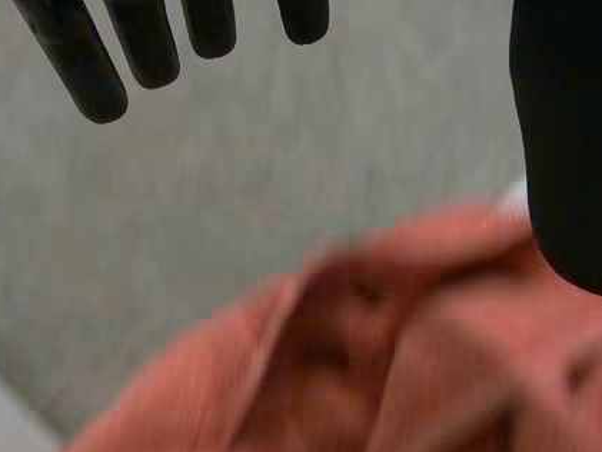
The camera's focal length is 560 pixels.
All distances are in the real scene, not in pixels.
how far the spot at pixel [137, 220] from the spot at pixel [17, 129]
Approx. 126 mm
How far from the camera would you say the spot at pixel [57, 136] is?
Approx. 478 mm
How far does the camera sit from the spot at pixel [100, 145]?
Approx. 485 mm
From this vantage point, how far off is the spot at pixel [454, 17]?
Approx. 539 mm
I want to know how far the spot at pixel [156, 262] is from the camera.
Approx. 498 mm
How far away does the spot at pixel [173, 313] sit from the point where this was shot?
Approx. 503 mm
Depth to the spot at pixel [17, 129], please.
Approx. 472 mm
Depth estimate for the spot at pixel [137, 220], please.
Approx. 494 mm
